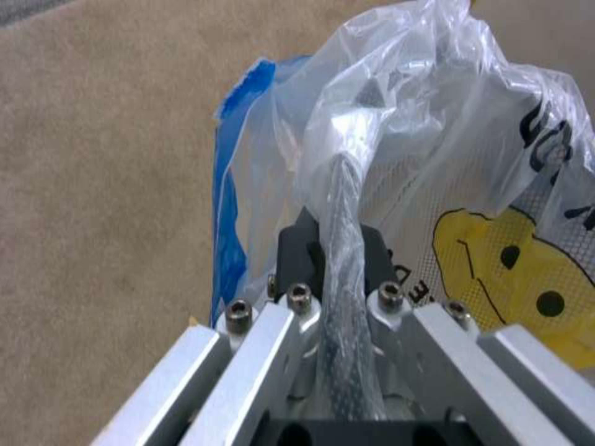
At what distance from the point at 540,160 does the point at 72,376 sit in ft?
1.57

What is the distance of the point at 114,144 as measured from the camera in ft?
1.52

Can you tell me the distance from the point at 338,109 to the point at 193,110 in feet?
1.59

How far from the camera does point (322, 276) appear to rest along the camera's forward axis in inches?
4.28

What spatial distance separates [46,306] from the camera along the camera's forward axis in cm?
36.3

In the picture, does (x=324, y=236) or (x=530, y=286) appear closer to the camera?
(x=324, y=236)

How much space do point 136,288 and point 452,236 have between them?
1.295 feet

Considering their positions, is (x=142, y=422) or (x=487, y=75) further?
(x=487, y=75)

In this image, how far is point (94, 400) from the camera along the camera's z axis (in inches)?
13.98

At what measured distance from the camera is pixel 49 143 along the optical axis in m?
0.42

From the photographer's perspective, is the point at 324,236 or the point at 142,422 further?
the point at 324,236

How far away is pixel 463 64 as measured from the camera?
6.14 inches

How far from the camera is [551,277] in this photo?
0.635 feet

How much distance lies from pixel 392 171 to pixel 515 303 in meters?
0.12

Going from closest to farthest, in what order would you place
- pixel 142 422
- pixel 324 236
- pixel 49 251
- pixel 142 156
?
1. pixel 142 422
2. pixel 324 236
3. pixel 49 251
4. pixel 142 156

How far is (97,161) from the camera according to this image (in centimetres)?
44.4

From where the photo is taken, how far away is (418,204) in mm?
205

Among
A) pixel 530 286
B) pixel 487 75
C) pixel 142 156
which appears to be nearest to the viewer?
pixel 487 75

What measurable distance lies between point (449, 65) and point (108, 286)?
43.2cm

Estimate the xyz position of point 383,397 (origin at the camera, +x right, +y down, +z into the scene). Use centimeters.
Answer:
(2.7, 4.2, 9.8)

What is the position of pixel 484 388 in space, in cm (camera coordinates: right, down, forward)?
(4.0, 2.6, 6.5)

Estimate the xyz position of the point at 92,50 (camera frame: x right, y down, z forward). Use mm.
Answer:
(-350, -220, 497)

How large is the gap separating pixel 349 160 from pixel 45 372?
41.5 centimetres
